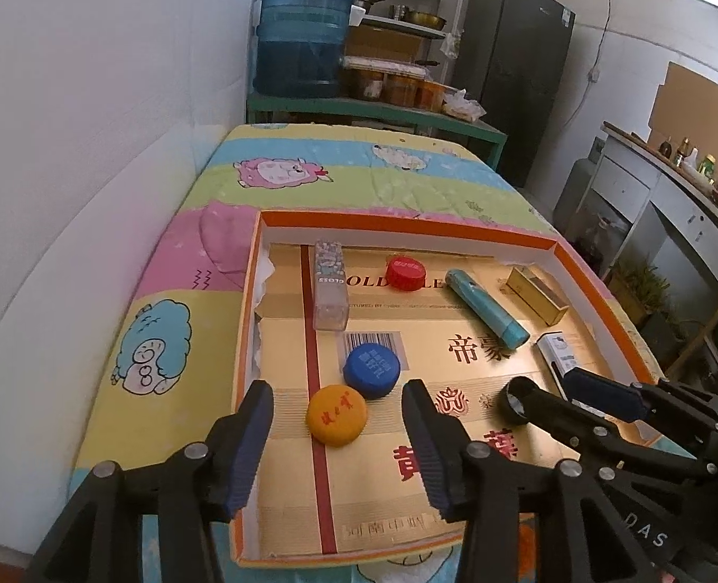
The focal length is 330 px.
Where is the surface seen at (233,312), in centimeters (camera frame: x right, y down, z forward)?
(-8.2, 1.3, 20.3)

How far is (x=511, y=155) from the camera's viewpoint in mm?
1907

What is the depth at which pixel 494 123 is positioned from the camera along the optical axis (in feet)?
5.695

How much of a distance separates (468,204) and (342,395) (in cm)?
33.5

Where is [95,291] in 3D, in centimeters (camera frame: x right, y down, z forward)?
(-16.7, -0.2, 15.7)

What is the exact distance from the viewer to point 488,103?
1.634 m

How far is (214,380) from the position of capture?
0.163 metres

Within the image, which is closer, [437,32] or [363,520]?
[363,520]

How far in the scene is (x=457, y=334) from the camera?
213 millimetres

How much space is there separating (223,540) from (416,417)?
102 millimetres

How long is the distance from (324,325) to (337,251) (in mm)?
65

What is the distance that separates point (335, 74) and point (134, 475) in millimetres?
1007

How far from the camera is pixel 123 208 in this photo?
0.630ft

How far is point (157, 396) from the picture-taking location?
0.147 metres

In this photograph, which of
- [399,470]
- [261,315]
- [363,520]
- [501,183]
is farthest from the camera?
[501,183]

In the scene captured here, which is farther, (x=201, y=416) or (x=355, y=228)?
(x=355, y=228)

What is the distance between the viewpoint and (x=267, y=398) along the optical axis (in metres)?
0.109

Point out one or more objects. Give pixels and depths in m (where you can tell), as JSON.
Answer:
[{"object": "orange-rimmed box lid", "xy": [397, 223], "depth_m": 0.266}, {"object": "blue water jug", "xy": [304, 36]}, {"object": "white wall", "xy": [80, 146]}, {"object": "cartoon-print bedcover", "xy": [291, 173], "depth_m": 0.385}, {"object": "blue cap", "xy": [371, 371], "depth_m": 0.166}, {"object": "yellow cap", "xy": [337, 414], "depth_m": 0.147}]
